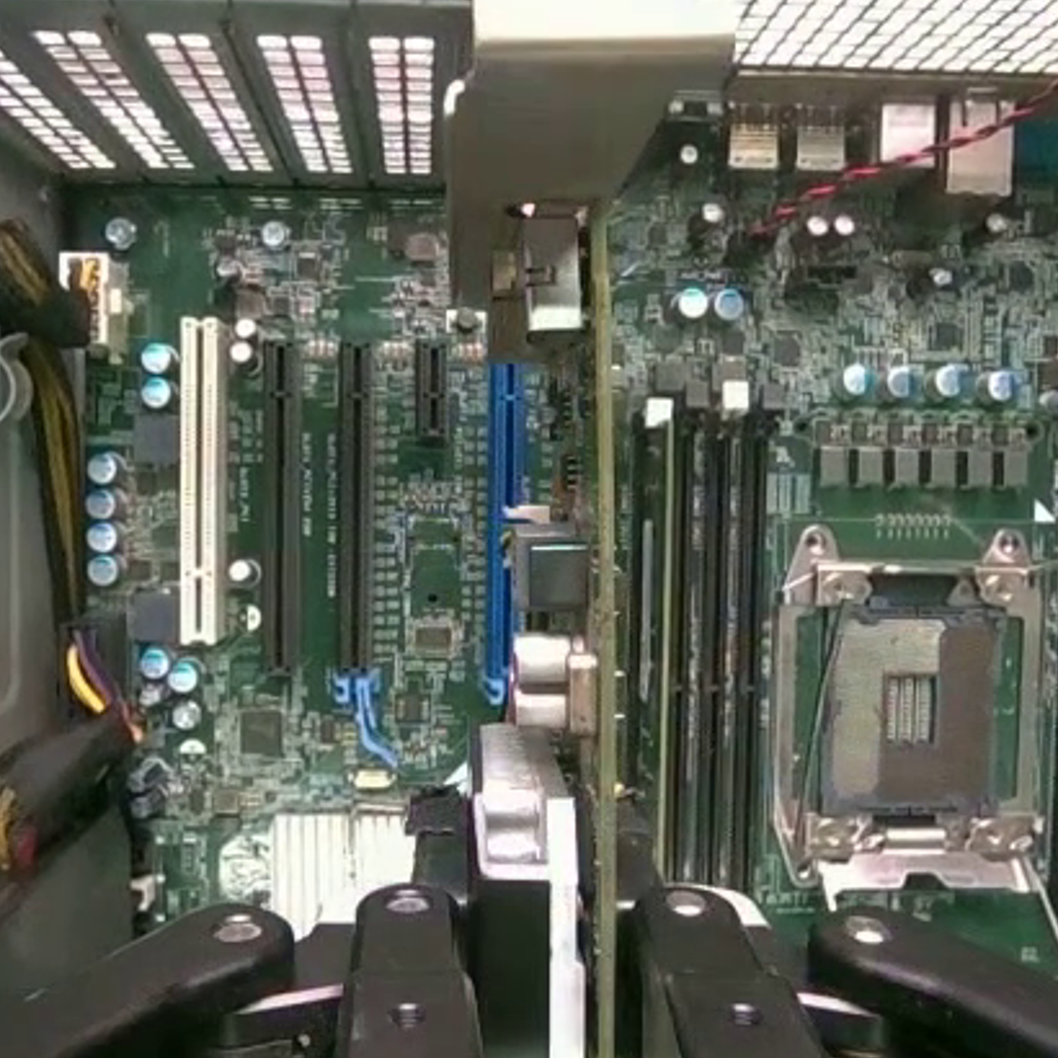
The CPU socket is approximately 7.8cm in width.
